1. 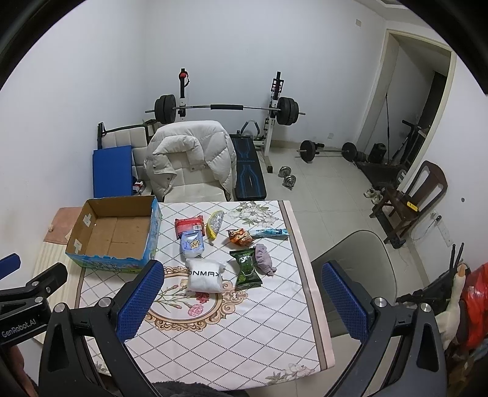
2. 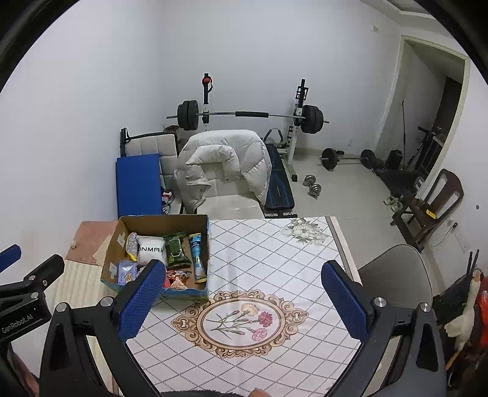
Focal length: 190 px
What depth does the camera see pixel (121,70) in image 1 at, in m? ~1.087 m
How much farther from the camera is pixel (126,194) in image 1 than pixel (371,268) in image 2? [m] 0.373 m
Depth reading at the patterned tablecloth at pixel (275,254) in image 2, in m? ~0.640 m
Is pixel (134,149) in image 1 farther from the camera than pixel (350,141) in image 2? no
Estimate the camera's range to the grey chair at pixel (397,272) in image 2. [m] ~0.549 m
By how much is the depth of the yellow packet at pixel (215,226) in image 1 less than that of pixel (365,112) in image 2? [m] 1.361 m
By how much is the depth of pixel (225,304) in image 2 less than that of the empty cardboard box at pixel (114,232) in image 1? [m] 0.095 m
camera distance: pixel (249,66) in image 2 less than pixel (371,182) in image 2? yes
